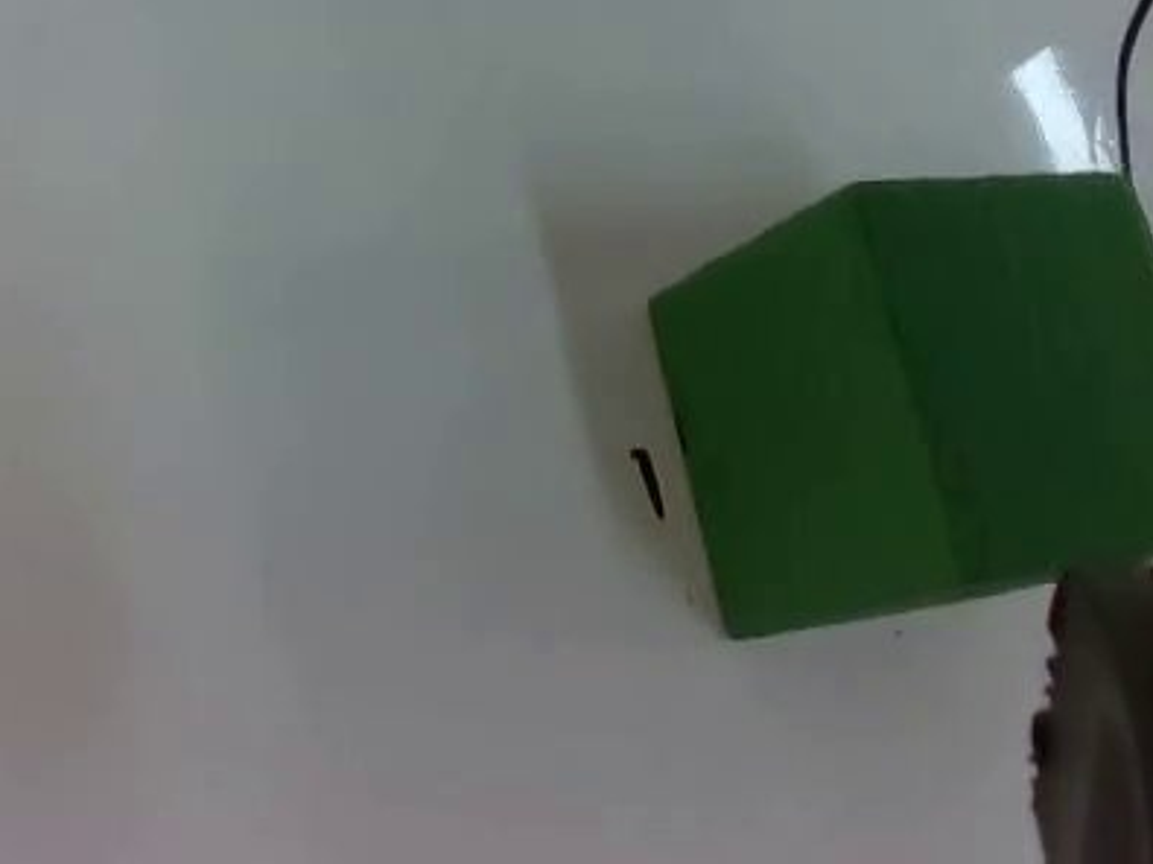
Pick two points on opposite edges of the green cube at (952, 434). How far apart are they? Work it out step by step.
Actual size ≈ 4.9 cm
Opposite edges: (895, 182), (987, 589)
Size in the image = sqrt((987 - 895)^2 + (589 - 182)^2) = 417 px
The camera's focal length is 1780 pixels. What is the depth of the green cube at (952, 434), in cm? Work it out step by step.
Distance = focal length * actual size / size in the image = 1780 * 4.9 / 417 = 20.9 cm
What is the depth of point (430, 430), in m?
0.24
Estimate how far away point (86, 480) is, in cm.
21.8
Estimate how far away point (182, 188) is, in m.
0.24
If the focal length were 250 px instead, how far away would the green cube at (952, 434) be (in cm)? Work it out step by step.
Distance = focal length * actual size / size in the image = 250 * 4.9 / 417 = 2.9 cm
